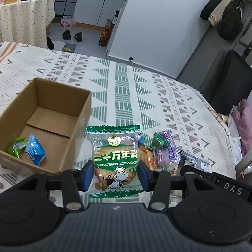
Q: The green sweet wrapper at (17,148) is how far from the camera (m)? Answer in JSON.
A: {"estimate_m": 0.229}
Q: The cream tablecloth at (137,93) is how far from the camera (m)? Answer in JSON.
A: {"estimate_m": 0.545}
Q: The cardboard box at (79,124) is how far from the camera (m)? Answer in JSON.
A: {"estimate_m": 0.246}
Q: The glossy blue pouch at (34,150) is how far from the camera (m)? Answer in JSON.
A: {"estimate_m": 0.239}
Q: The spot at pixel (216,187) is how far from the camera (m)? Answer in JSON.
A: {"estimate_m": 0.069}
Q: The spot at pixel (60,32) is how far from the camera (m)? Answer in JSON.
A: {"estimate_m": 1.758}
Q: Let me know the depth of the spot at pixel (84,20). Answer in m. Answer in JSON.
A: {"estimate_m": 2.044}
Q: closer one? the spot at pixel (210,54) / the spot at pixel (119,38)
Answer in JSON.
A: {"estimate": "spot at pixel (210,54)"}
